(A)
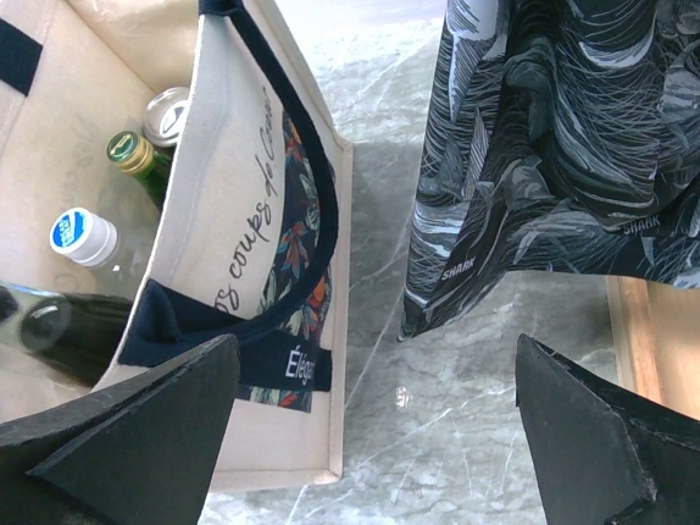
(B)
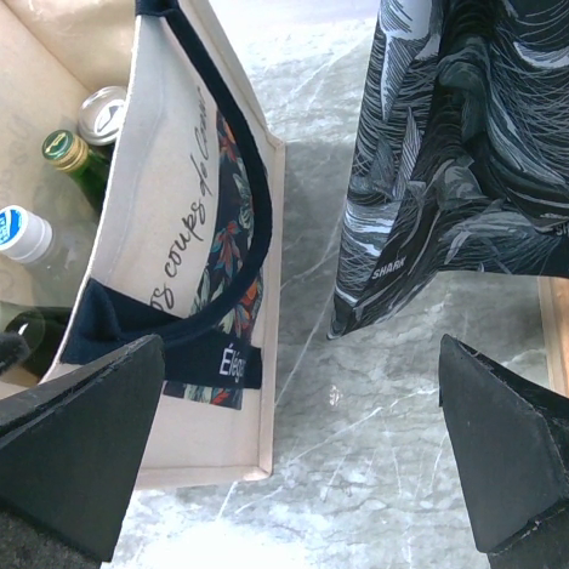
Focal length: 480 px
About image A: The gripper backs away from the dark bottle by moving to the right.
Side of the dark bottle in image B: left.
